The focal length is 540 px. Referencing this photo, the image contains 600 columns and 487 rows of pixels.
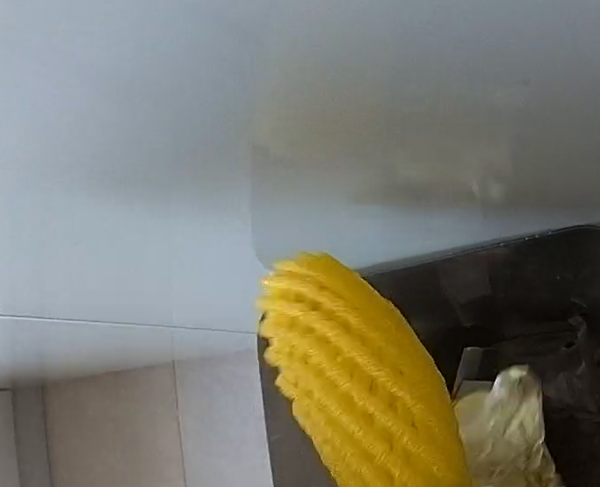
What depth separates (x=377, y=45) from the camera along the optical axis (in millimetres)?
95

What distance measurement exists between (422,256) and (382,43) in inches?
6.54

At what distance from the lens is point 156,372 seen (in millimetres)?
844

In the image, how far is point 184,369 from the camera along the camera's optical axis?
0.809 meters

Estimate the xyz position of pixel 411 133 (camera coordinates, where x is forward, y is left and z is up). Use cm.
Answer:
(13.1, -2.7, 2.8)

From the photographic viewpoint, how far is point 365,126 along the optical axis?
127 mm

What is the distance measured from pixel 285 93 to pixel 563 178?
3.88 inches

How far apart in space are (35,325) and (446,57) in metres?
0.329

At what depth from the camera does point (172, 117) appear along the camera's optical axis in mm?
115

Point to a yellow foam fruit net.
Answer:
[365,412]

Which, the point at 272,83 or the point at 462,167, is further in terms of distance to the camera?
the point at 462,167

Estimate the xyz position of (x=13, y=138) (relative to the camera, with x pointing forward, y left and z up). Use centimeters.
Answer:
(11.0, 6.5, 2.7)

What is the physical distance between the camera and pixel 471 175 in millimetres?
158

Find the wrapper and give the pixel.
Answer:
(515, 443)

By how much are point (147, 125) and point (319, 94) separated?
3.8 cm

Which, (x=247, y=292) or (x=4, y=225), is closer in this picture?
(x=4, y=225)

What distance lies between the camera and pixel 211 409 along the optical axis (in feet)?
2.521

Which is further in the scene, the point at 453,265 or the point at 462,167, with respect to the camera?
the point at 453,265

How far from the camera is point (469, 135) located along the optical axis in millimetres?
132
